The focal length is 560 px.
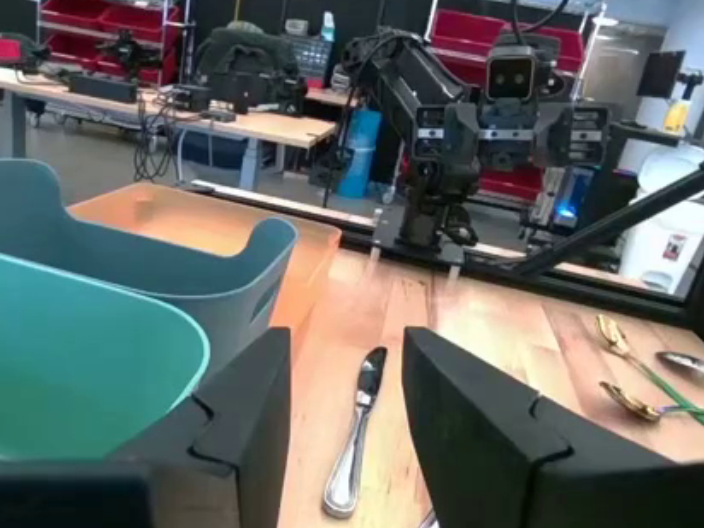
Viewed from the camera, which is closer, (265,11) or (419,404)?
(419,404)

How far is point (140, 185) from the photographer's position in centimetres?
63.8

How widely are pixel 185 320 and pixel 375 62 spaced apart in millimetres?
655

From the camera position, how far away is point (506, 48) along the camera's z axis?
0.569m

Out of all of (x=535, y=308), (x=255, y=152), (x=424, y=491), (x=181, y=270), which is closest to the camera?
(x=424, y=491)

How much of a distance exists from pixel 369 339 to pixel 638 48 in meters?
4.080

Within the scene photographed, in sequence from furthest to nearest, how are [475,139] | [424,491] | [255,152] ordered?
1. [255,152]
2. [475,139]
3. [424,491]

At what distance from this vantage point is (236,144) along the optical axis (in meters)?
2.465

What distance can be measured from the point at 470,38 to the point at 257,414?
4498 millimetres

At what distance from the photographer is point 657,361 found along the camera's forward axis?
0.625 metres

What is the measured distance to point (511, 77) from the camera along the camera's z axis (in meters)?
0.566

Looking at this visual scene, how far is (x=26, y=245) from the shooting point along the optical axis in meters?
0.463

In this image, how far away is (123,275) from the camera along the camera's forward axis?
46.6cm

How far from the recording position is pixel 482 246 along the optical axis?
0.870m

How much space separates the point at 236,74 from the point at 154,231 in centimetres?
210.9

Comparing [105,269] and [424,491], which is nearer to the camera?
[424,491]

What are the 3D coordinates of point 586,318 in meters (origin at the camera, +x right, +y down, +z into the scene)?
(0.285, 0.067, 0.704)

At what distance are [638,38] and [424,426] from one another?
14.593ft

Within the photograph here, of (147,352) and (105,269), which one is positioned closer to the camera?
(147,352)

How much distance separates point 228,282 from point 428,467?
37.2 cm

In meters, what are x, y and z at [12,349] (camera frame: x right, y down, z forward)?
(-0.182, 0.046, 0.280)

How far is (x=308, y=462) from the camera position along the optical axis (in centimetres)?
35.9

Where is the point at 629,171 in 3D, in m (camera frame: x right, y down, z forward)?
(1.625, -0.545, 3.409)
